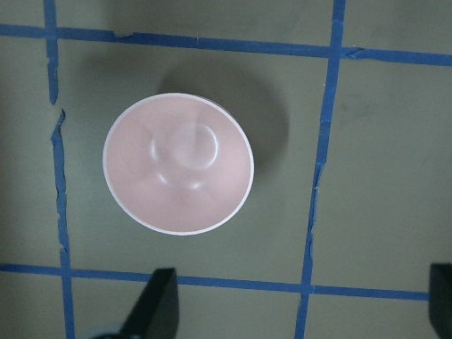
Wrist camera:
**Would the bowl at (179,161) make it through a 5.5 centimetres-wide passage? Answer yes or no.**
No.

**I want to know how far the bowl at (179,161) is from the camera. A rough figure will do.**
38 centimetres.

